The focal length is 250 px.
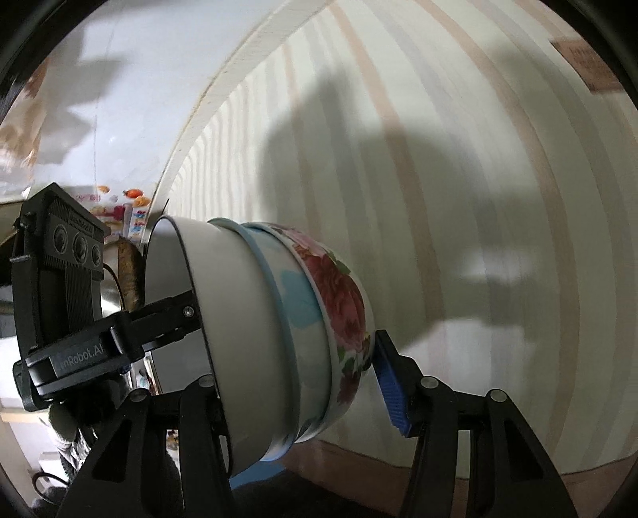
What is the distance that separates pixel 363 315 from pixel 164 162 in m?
0.574

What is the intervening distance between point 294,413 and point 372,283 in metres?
0.106

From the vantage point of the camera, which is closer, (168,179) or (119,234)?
(168,179)

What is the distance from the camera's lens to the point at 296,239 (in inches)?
3.80

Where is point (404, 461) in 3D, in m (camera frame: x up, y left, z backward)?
(-0.150, -0.068, -0.142)

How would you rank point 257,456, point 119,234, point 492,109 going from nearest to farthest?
point 257,456 < point 492,109 < point 119,234

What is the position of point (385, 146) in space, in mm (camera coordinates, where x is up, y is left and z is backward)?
(82, -45, -146)

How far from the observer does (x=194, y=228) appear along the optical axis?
75 millimetres

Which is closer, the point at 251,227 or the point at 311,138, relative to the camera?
the point at 251,227

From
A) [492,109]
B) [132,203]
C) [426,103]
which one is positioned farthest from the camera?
[132,203]

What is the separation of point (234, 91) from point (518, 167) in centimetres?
38.2

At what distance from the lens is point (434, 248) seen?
0.427ft

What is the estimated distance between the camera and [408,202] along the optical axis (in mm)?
139

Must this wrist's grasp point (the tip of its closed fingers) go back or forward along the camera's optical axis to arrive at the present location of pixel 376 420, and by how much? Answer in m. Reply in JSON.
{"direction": "forward", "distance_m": 0.033}

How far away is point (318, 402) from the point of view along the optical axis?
0.079 metres

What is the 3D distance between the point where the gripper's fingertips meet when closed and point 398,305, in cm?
5.5

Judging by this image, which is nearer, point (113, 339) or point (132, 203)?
point (113, 339)

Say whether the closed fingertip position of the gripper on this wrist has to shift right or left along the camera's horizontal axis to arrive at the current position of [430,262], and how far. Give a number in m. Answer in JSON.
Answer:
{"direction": "right", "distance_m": 0.064}

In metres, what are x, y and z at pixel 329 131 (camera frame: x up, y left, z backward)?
(0.113, -0.009, -0.177)

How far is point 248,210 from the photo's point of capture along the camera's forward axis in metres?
0.266

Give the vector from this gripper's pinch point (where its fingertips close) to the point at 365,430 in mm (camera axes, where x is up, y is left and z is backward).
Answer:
(-95, -38, -39)

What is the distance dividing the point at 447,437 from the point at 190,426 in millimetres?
71

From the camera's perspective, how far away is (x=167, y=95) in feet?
0.858

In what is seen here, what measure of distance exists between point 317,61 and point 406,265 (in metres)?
0.213

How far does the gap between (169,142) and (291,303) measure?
0.506 metres

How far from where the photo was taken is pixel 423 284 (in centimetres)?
13.7

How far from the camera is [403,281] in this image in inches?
5.74
